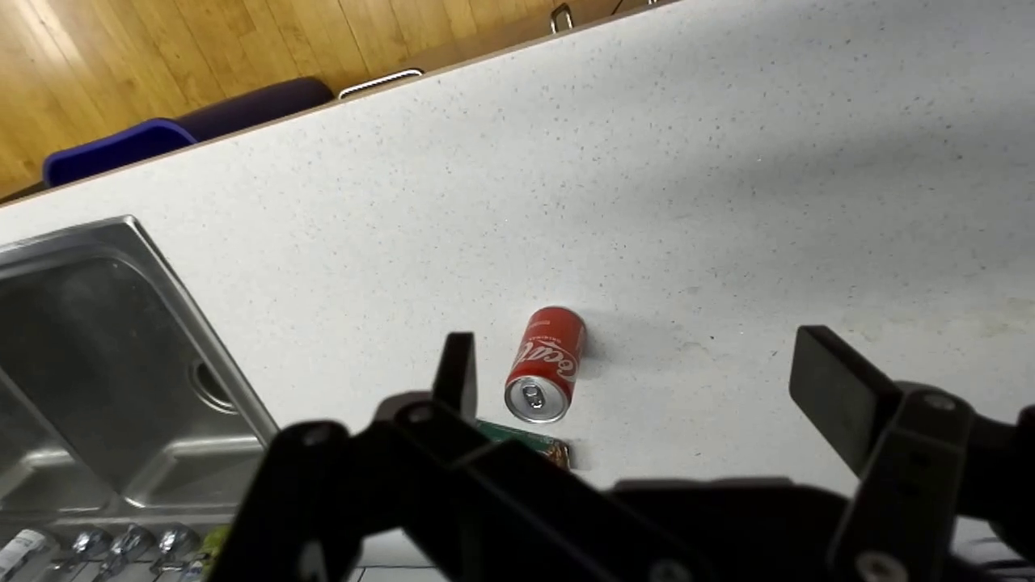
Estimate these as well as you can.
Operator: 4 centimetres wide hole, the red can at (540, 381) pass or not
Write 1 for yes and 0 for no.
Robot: 0
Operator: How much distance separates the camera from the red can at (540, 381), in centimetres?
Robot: 48.1 centimetres.
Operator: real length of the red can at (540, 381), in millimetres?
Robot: 110 millimetres.
